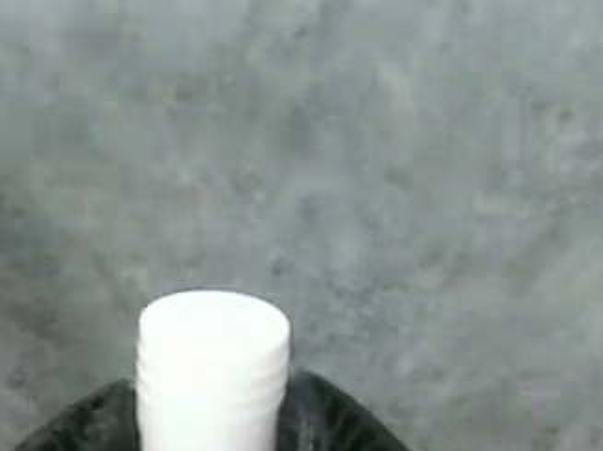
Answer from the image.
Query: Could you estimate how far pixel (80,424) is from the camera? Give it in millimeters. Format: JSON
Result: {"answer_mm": 117}
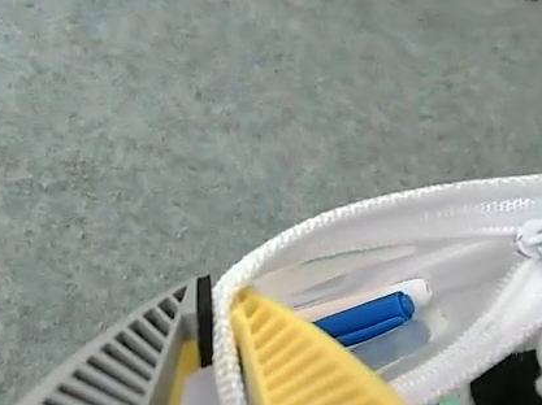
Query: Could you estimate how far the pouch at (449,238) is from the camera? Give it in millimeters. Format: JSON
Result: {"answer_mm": 177}
